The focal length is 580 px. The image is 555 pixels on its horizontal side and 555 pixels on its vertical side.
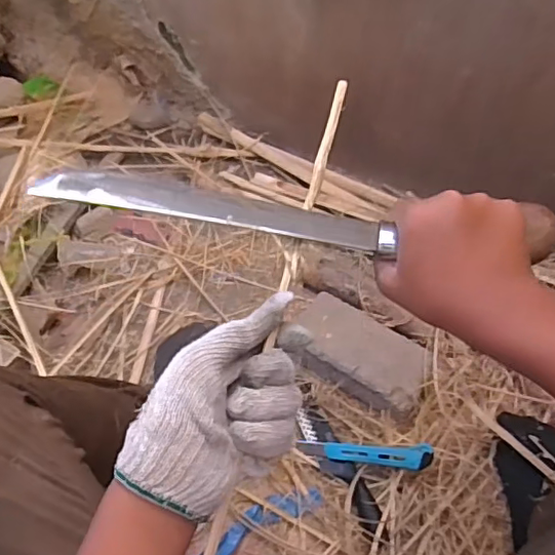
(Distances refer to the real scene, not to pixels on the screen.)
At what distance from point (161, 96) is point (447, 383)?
798 mm

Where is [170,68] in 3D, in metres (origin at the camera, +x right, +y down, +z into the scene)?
(-0.207, -0.403, 1.165)

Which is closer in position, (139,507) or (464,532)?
(139,507)

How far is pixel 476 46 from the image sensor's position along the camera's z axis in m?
0.785

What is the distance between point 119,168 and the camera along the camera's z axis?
42.45 inches

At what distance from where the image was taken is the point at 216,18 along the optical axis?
1007mm

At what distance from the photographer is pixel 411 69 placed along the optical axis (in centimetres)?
87.5

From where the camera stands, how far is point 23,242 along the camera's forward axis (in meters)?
0.977

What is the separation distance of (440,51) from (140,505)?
2.382 ft

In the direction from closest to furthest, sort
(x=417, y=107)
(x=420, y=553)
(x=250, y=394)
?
(x=250, y=394)
(x=420, y=553)
(x=417, y=107)

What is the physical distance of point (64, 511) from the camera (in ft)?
1.315

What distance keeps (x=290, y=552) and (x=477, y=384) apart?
0.348 m

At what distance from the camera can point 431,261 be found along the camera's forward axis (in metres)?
0.398

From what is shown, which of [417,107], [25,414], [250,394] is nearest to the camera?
[250,394]

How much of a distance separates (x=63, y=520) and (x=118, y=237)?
70.5 cm

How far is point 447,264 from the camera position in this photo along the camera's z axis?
39.4 centimetres

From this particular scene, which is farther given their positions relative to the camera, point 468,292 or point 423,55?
point 423,55

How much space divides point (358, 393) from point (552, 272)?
37.2 centimetres

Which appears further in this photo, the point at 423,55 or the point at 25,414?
the point at 423,55

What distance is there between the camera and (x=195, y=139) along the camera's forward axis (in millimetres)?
1172

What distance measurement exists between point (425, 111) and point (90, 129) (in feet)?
2.166

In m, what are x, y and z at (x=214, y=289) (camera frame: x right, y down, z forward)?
(-0.105, 0.023, 0.978)

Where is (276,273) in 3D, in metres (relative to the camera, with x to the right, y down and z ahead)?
(-0.002, -0.004, 1.004)
